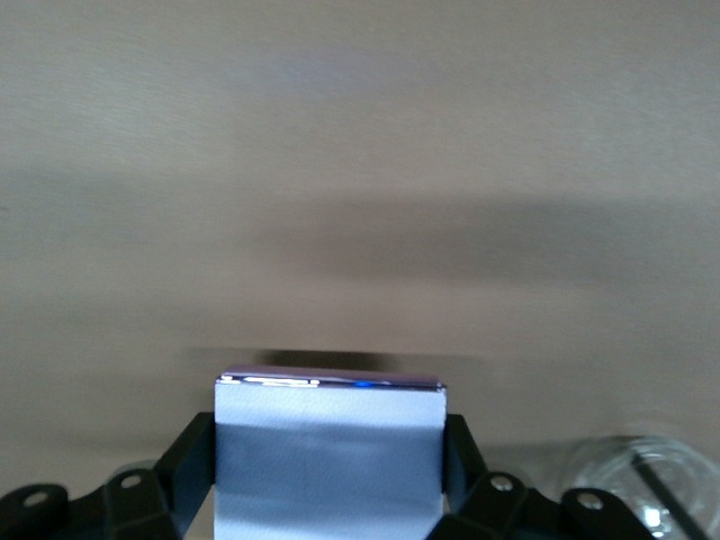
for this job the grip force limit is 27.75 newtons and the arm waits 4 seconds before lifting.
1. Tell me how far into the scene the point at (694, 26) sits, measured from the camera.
14.5 centimeters
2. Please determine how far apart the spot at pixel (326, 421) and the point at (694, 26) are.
17.7 centimeters
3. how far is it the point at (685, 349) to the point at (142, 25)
23.3 centimeters
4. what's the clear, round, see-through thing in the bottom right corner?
glass
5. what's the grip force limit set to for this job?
the grip force limit is 27.75 newtons.
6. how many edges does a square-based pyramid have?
eight edges
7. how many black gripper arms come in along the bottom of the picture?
just two
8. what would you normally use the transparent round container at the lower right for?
drinking
